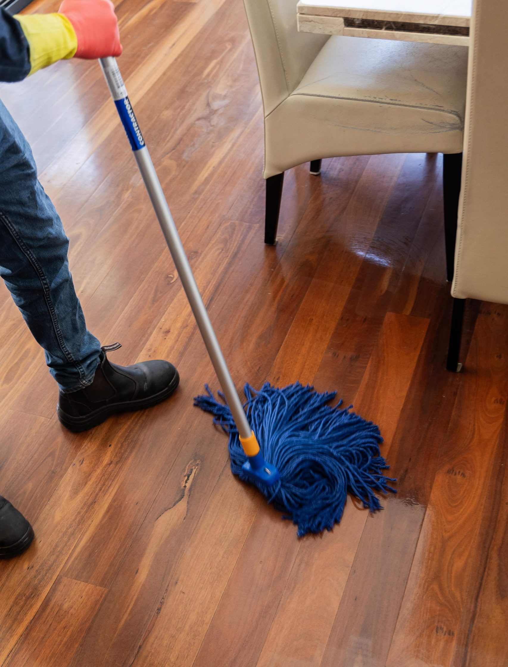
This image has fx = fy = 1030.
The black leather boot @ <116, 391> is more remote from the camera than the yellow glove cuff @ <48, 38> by 0.71 m.
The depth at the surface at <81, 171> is 3.34 m.
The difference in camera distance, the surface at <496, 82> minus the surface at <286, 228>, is -0.98 m.
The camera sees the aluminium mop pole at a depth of 2.07 m.
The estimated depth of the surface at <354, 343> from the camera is 2.66 m.
